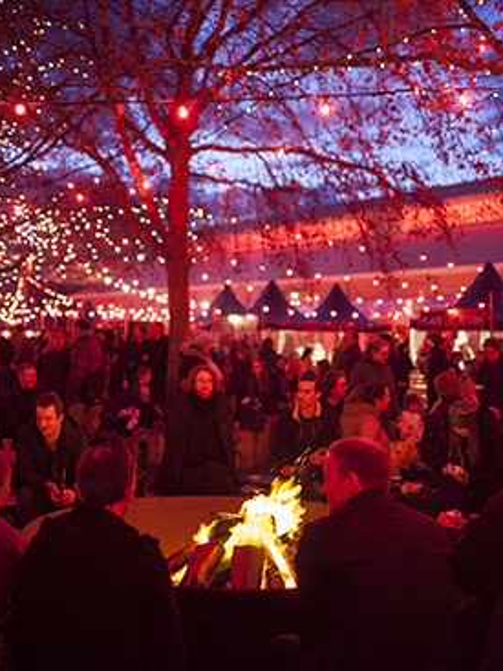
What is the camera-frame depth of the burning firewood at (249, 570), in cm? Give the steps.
Edge pixels: (247, 545), (247, 589)
Physical size across the view ≈ 23.8 cm
Apparent size = 589 − 545 = 44 px
Focal length ≈ 750 px
Distance = focal length × physical size / apparent size = 750 × 23.8 / 44 = 405.7 cm
